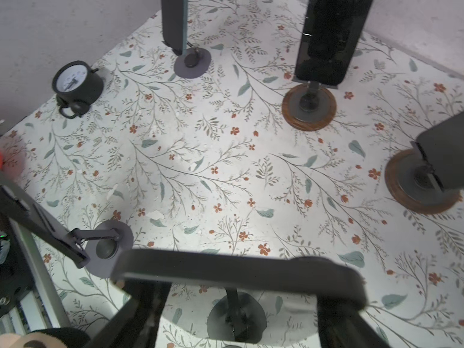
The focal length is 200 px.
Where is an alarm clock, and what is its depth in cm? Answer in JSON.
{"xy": [76, 83], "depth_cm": 42.2}
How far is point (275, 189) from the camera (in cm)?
32.5
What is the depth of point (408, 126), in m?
0.330
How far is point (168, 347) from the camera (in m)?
0.274
